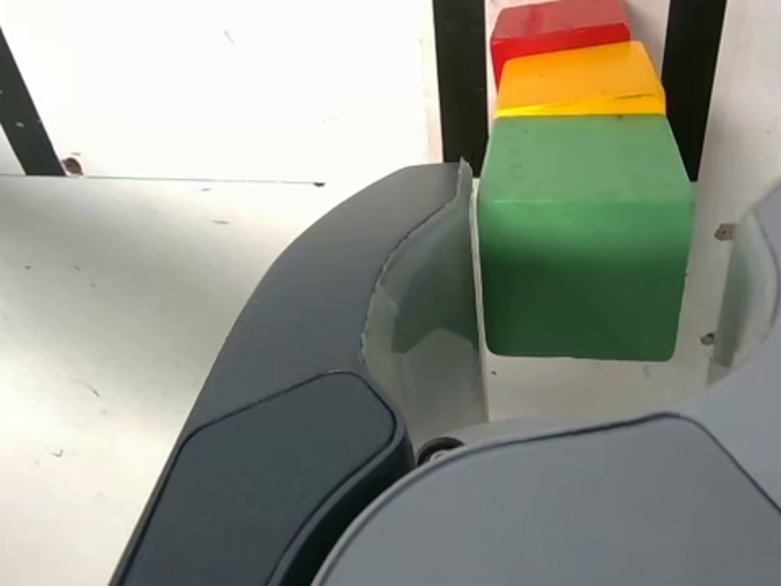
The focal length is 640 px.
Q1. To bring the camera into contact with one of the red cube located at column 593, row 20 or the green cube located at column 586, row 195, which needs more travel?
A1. the red cube

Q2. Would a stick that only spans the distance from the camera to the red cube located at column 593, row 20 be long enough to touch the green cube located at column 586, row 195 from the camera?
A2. yes

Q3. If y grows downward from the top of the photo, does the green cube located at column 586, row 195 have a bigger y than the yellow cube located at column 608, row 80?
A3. yes

